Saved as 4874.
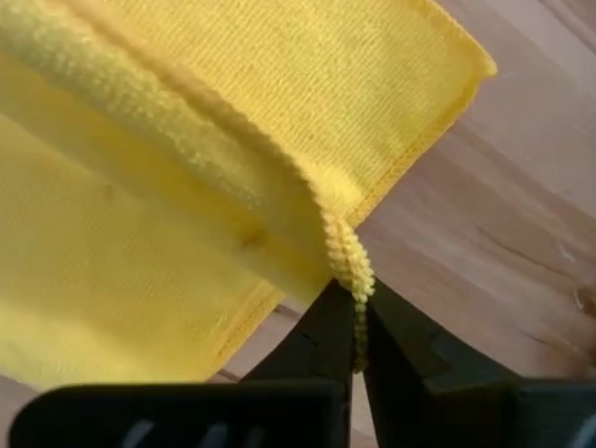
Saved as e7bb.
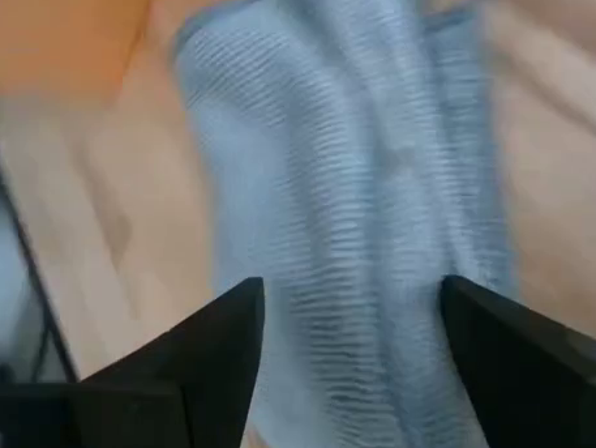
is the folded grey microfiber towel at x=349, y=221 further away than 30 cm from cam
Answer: No
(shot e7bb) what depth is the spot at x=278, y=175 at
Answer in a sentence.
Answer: It's roughly 15 cm from the lens.
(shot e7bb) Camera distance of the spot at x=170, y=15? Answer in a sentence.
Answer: It's about 21 cm away.
